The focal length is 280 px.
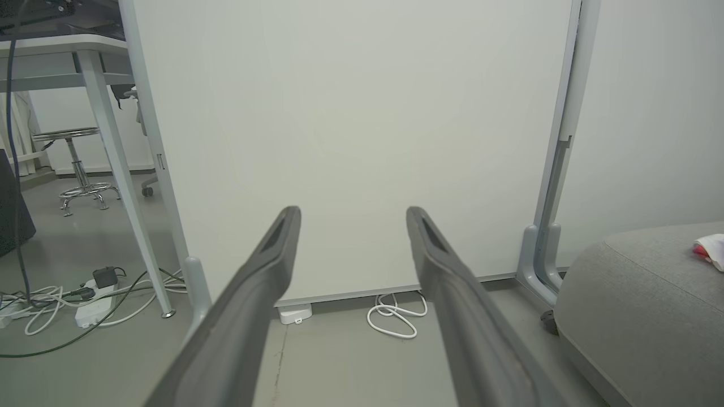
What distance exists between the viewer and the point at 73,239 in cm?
140.6

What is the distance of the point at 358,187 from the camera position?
0.700 metres

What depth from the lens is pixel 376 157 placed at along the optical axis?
2.229ft

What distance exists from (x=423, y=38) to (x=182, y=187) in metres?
0.648

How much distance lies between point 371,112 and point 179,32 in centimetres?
42.6

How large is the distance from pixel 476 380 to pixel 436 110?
2.208ft

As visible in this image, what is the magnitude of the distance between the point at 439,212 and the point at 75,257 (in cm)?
165.5

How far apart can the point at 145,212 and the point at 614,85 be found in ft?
7.639

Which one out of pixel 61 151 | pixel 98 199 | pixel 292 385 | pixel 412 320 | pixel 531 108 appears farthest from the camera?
pixel 61 151

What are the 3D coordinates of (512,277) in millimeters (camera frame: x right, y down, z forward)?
(485, 265, 882)

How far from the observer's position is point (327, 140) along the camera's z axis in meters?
0.649

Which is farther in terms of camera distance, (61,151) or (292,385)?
(61,151)

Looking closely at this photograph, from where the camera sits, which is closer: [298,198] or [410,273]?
[298,198]

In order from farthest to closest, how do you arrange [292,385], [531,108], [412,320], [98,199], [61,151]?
[61,151] > [98,199] > [412,320] > [531,108] > [292,385]

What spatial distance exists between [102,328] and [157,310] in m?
0.148

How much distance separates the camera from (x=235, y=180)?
2.140ft

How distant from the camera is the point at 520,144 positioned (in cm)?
72.1

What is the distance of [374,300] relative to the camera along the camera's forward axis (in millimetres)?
882

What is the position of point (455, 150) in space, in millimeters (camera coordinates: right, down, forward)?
(237, -116, 700)

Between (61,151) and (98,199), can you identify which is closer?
(98,199)

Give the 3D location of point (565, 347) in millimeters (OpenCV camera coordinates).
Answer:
(460, 344, 604)

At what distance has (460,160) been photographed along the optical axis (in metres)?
0.713

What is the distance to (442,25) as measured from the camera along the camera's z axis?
0.598 meters
